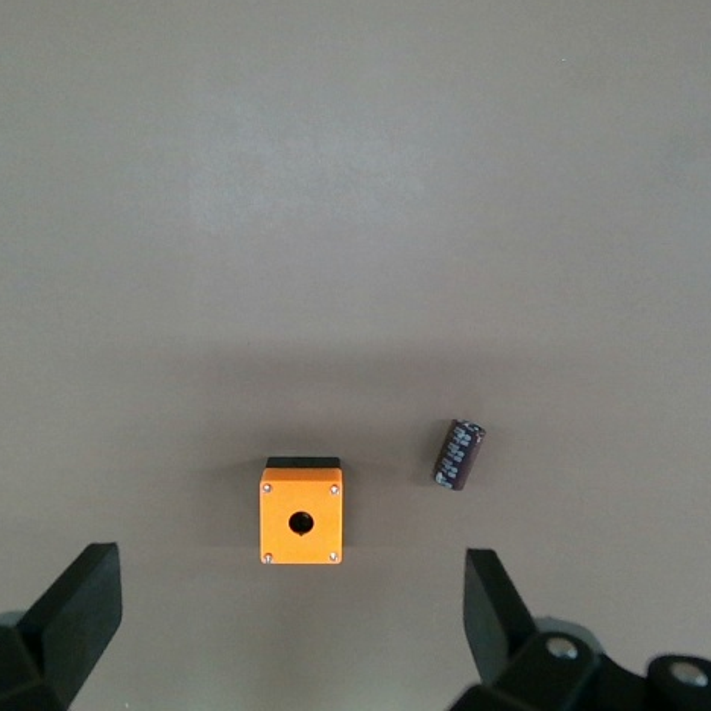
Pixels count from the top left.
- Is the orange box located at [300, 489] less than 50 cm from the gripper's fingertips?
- Yep
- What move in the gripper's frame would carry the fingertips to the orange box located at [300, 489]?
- 1.8 cm left; 10.3 cm down; 33.8 cm forward
